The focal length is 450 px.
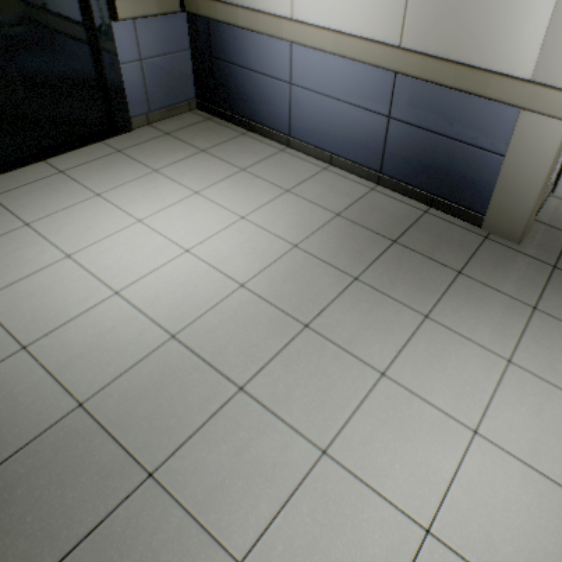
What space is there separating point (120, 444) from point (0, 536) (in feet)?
1.46

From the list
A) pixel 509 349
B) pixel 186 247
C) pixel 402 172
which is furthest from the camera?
pixel 402 172

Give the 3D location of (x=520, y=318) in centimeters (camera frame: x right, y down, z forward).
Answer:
(144, 23, 256)

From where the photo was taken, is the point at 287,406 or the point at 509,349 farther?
the point at 509,349

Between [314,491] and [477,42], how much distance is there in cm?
265

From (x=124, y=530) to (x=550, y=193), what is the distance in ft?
12.1

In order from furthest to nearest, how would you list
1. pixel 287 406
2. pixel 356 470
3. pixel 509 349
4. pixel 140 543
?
pixel 509 349
pixel 287 406
pixel 356 470
pixel 140 543

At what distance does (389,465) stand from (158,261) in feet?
5.96

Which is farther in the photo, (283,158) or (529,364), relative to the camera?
(283,158)

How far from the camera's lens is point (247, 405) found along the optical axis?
2.22m

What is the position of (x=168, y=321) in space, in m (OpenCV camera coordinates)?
(-0.60, 0.20, 2.60)

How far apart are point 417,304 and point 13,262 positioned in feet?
8.07

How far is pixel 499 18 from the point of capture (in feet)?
7.72

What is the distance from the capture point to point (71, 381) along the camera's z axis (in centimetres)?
235

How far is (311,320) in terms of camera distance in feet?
8.49

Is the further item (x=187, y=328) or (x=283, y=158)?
(x=283, y=158)

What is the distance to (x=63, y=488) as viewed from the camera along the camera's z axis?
6.56ft

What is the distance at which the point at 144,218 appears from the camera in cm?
330

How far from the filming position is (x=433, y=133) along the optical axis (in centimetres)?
306

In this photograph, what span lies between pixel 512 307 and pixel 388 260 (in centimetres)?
83

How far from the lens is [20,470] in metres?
2.06

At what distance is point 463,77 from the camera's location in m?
2.64

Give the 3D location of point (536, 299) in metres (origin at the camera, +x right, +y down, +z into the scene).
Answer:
(1.62, 0.12, 2.67)
